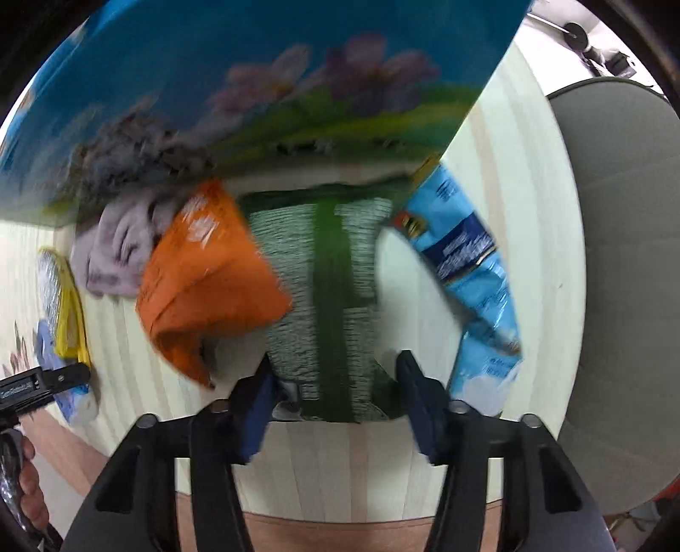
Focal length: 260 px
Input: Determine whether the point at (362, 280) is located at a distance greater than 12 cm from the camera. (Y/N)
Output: N.
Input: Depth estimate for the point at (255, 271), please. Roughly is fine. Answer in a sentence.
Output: From the viewpoint of this photo, the point at (255, 271) is 9 cm away.
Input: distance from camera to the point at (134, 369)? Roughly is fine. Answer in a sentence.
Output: In camera coordinates, the point at (134, 369) has a depth of 13 cm.
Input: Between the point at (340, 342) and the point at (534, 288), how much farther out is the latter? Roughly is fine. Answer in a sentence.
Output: Seen from the camera, the point at (534, 288) lies further off than the point at (340, 342) by about 3 cm.
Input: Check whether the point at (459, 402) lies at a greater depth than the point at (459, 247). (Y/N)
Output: N.
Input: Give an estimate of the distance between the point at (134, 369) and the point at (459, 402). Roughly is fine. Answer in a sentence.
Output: As the crow flies, the point at (134, 369) to the point at (459, 402) is 19 cm.
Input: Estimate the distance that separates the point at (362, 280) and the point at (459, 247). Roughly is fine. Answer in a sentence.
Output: Between the point at (362, 280) and the point at (459, 247), the distance is 5 cm.
